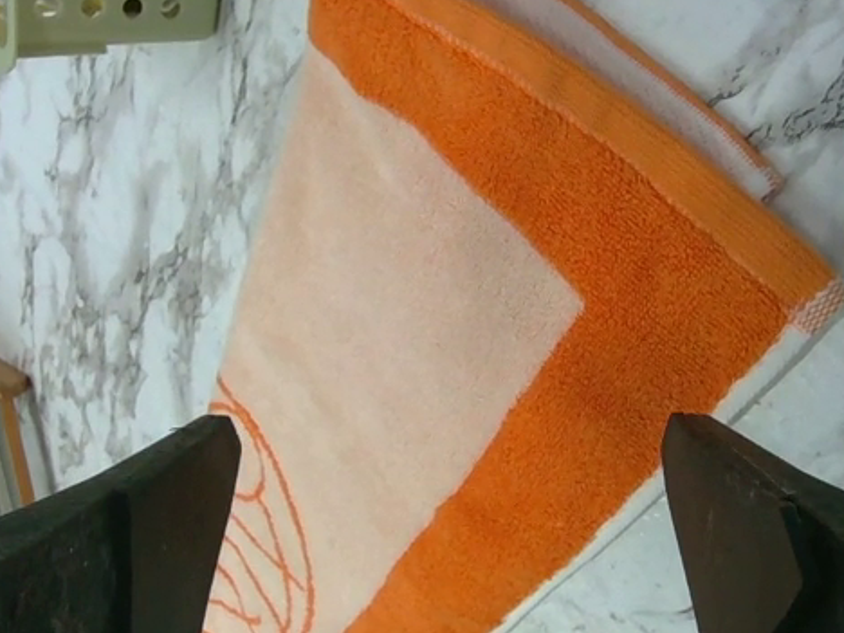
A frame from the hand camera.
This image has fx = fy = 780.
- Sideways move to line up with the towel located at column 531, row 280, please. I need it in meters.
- 0.021 meters right
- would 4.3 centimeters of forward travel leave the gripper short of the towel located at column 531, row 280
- yep
